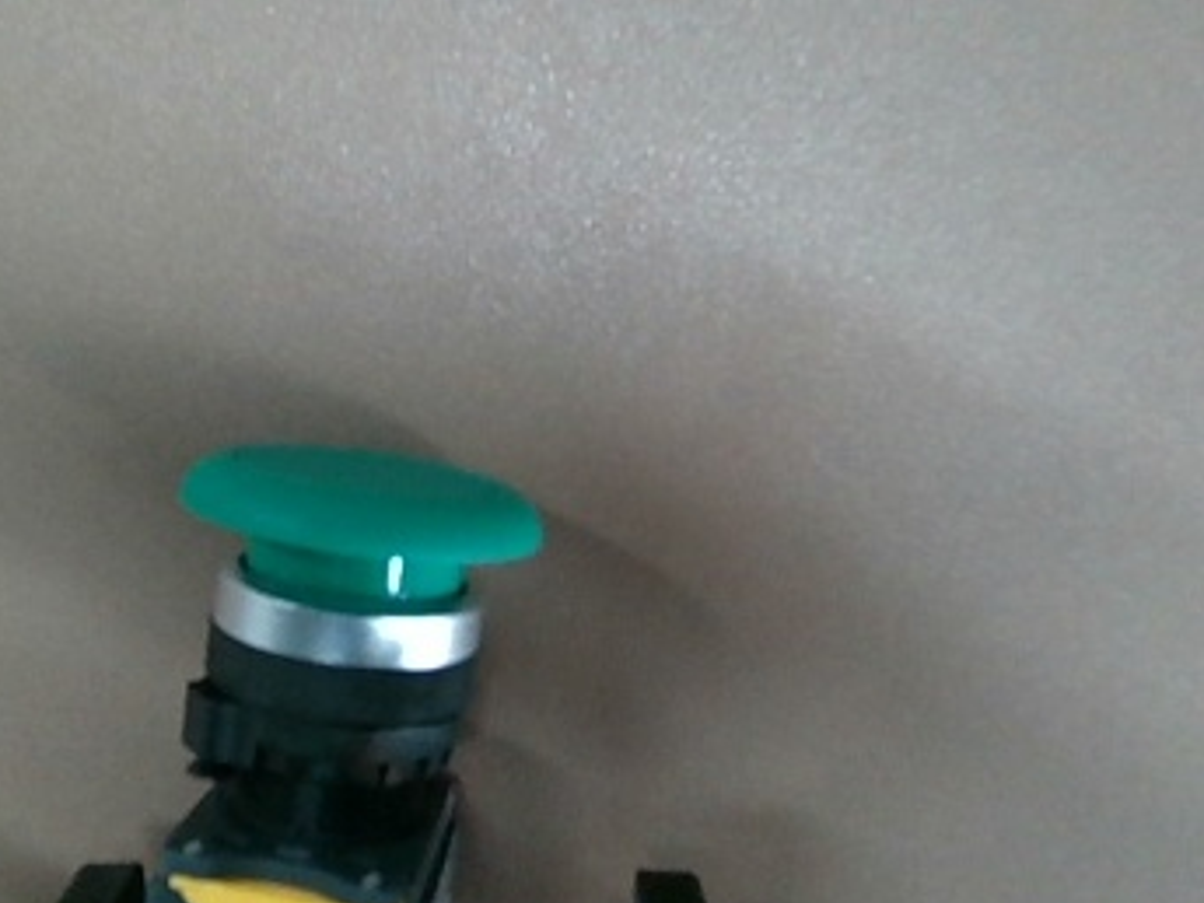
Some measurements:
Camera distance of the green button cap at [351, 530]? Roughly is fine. around 14 cm
